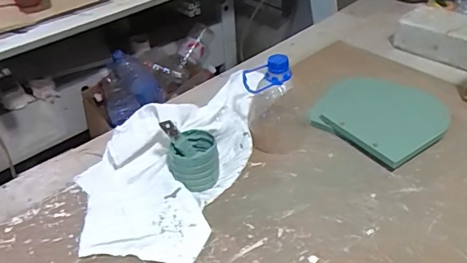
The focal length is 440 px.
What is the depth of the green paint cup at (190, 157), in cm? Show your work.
Edges: (194, 129), (194, 192)
Real size ≈ 8.6 cm
Size in the image = 192 - 129 = 63 px
Depth = focal length × real size / size in the image = 440 × 8.6 / 63 = 60.1 cm
